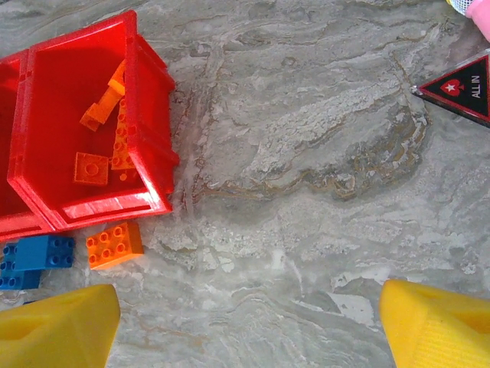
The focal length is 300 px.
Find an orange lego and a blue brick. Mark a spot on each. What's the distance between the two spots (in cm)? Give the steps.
Orange lego: pixel (118, 244), depth ≈ 27.6 cm
Blue brick: pixel (47, 252), depth ≈ 28.7 cm
Offset across the image ≈ 7.5 cm
Depth offset = 28.7 - 27.6 = 1.1 cm
Straight-line distance = √(offset across the image² + depth offset²) = √(7.5² + 1.1²) = 7.6 cm
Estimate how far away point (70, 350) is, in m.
0.071
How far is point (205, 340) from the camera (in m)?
0.256
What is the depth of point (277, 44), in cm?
31.0
